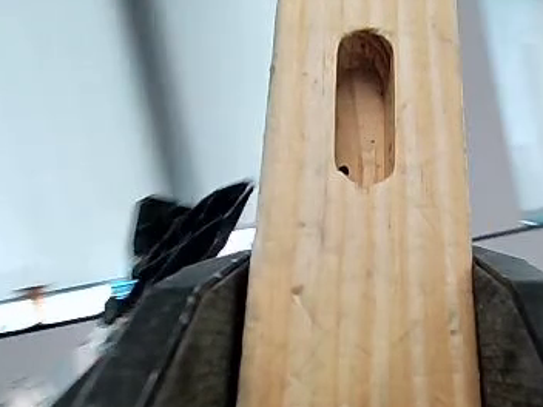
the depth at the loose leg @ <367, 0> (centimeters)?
10.2
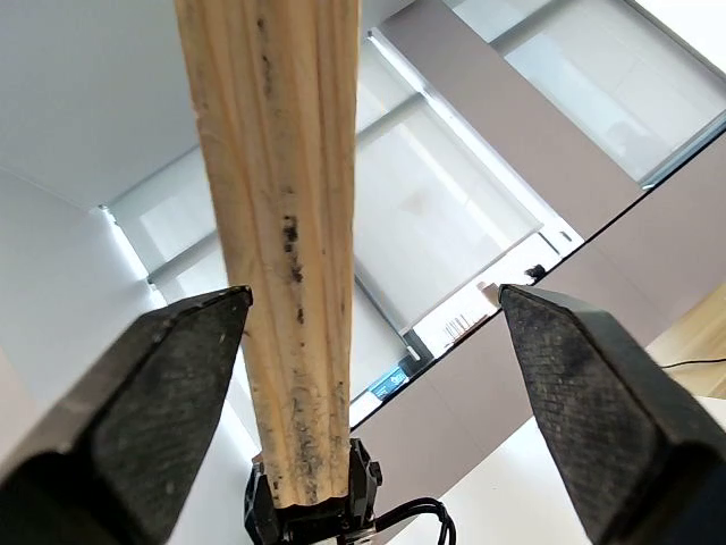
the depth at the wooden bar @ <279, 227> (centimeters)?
10.0
